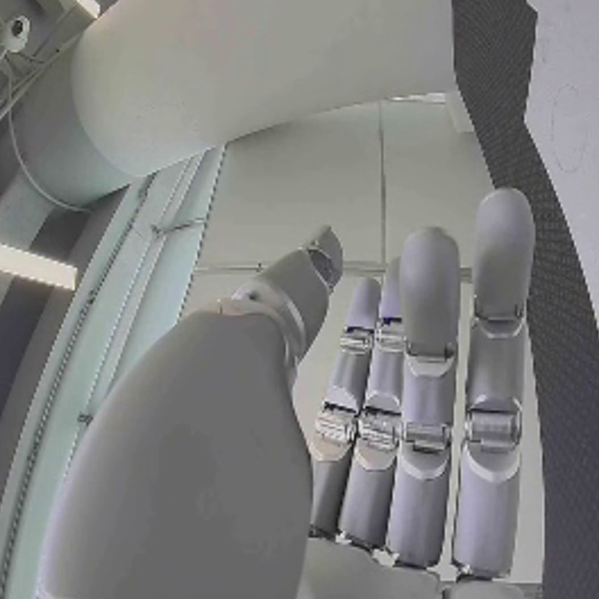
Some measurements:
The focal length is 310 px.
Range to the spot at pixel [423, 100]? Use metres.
It's about 1.546 m away.

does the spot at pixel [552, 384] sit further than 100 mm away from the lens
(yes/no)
yes

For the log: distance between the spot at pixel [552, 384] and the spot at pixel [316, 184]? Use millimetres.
Straight line: 1295 mm.

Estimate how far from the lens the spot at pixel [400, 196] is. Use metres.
Somewhere near 1.268 m.

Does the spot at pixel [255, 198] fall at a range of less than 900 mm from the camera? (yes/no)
no

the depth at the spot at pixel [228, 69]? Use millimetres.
It's roughly 1130 mm from the lens.

